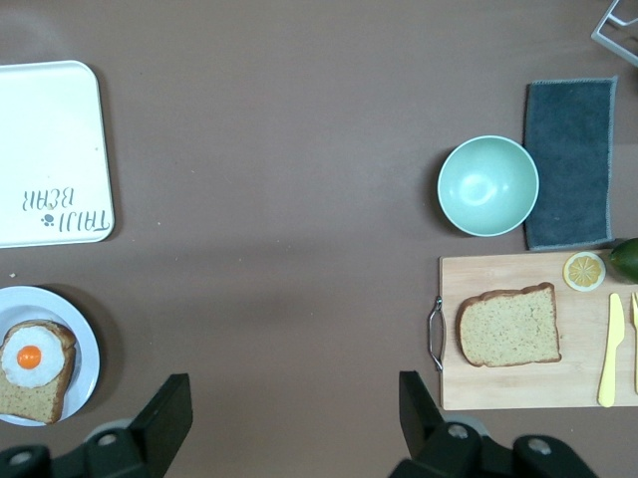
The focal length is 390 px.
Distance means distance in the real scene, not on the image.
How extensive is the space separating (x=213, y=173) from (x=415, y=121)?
0.999ft

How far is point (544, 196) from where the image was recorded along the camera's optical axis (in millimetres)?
556

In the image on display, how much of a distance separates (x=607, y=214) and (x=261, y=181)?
1.666ft

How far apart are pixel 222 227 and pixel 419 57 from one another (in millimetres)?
377

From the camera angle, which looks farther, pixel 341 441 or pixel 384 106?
pixel 341 441

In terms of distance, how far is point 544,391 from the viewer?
577 millimetres

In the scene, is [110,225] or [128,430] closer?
[128,430]

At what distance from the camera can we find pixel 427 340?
1.927 ft

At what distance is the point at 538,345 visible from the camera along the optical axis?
21.87 inches

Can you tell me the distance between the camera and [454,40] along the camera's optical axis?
1.778 feet

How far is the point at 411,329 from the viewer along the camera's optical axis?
58.6cm

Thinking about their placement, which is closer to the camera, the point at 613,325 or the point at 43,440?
the point at 613,325

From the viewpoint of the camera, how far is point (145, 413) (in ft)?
0.390

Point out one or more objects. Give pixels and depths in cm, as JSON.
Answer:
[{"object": "slice", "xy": [508, 327], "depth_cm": 54.7}]

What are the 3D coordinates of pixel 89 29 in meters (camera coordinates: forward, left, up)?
(0.560, 0.340, 0.310)

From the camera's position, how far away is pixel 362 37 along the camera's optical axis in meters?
0.546

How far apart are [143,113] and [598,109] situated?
65.7 centimetres

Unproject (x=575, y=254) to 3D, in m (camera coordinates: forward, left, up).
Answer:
(0.554, -0.368, -0.020)
